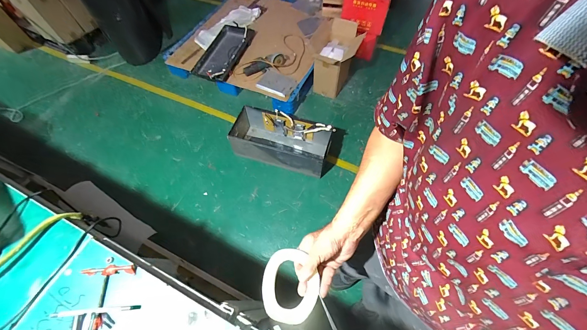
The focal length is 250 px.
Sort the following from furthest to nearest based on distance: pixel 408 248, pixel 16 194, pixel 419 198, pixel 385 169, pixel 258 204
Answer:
pixel 258 204, pixel 16 194, pixel 385 169, pixel 408 248, pixel 419 198

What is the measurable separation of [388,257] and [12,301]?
0.800 m

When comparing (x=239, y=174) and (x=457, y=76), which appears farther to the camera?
(x=239, y=174)

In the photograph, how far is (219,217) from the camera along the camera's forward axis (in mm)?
1417

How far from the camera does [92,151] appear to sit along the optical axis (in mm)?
1602

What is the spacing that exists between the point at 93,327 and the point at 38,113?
1807 millimetres

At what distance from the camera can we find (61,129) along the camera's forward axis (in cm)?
162.4

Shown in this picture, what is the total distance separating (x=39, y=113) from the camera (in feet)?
5.373

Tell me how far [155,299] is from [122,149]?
4.505 ft

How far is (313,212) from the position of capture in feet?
4.732

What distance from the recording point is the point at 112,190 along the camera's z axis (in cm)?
145.5

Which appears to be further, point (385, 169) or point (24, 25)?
point (24, 25)

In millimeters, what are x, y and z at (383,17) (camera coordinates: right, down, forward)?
(659, -1084, 1848)

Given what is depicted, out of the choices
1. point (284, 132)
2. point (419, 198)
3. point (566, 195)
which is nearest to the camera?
point (566, 195)

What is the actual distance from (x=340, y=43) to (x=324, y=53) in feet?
0.546

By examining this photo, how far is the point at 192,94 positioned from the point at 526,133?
1.950 meters

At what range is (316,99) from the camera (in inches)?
73.24

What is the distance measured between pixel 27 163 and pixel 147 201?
0.664 m

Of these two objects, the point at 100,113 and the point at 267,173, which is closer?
the point at 267,173

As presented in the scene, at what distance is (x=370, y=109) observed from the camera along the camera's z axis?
1875 millimetres

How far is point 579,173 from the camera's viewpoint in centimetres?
14.9

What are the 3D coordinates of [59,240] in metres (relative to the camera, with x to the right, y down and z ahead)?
(-0.564, 0.183, 0.606)

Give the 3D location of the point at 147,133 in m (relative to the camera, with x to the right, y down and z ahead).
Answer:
(-0.957, -0.207, 1.654)
